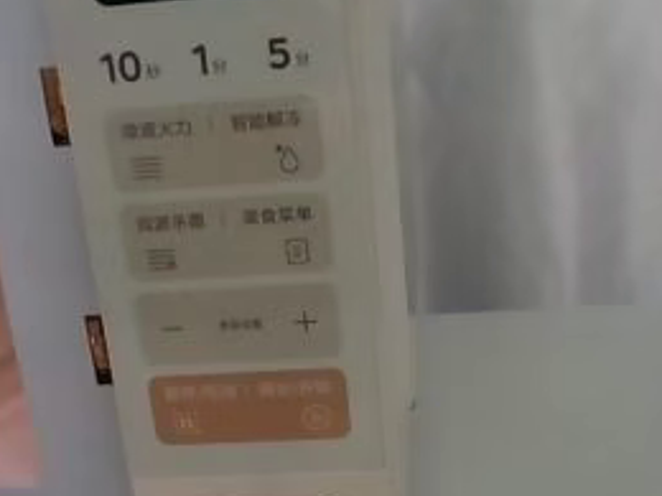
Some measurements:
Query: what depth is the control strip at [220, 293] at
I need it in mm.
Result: 285
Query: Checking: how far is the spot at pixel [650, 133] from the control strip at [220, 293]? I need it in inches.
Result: 16
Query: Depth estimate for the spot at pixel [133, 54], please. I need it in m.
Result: 0.27
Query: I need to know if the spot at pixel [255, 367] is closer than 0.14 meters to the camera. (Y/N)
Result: N
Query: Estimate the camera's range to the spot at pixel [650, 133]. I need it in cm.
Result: 62
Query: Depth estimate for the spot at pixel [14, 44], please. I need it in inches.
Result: 11
